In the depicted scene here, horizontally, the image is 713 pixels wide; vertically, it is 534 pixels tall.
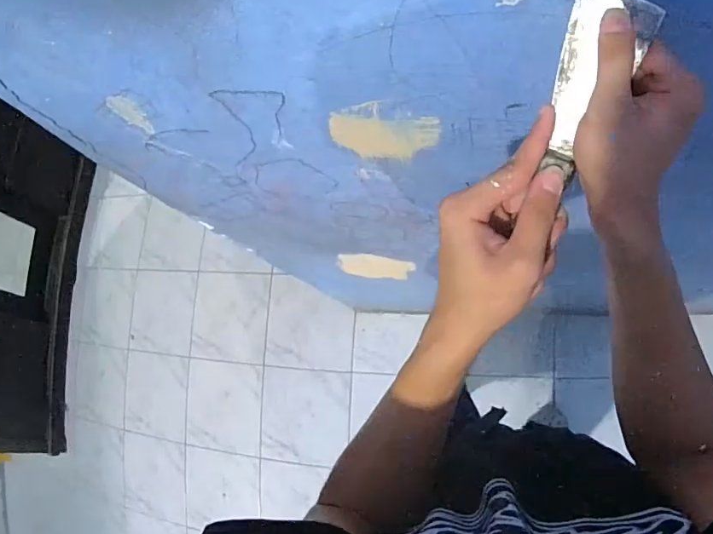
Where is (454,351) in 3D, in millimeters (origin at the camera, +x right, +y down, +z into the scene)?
(63, 55, 333)

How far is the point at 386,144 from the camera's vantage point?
49.7 centimetres

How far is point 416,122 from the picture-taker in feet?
1.478

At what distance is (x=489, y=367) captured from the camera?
1.500 meters

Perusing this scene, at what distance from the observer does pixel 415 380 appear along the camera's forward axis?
353 mm

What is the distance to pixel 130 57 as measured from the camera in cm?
37.9

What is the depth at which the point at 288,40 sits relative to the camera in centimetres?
34.4

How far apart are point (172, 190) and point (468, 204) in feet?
1.645

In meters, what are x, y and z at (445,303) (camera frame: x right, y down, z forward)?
(0.056, 0.023, 0.326)

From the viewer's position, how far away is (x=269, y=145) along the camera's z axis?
524mm

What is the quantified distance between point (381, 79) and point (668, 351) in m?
0.294

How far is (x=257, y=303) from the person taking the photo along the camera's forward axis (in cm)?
183.1

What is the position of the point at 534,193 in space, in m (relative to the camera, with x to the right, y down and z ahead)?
(0.105, -0.044, 0.297)

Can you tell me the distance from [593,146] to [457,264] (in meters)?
0.104

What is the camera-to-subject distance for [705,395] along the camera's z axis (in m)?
0.324
